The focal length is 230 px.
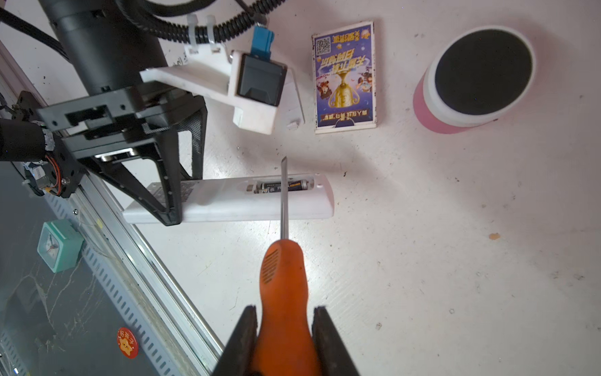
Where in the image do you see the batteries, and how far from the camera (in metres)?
(274, 186), 0.197 metres

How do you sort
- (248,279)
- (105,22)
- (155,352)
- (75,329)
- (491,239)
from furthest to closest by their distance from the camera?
(75,329) → (155,352) → (248,279) → (491,239) → (105,22)

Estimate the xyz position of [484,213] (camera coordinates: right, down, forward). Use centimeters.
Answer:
(16.4, 2.1, 21.8)

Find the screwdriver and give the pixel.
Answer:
[282, 266]

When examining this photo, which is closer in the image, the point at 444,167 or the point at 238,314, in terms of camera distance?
the point at 444,167

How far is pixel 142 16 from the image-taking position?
131mm

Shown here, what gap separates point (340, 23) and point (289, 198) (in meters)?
0.182

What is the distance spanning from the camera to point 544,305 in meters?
0.212

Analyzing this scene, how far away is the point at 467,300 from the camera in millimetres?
227

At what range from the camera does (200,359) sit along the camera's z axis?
32.1 centimetres

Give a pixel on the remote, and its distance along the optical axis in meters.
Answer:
(238, 204), 0.187 meters

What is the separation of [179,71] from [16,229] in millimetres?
591

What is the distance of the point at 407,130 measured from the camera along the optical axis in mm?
229

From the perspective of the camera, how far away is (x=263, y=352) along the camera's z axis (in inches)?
2.62

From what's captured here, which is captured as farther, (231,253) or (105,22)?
(231,253)

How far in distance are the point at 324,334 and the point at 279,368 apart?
0.062 feet

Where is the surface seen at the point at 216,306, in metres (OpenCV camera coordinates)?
(-0.117, 0.152, 0.305)

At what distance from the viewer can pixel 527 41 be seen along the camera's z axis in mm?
156

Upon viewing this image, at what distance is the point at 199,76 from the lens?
0.485ft

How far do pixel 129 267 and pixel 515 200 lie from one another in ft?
1.604
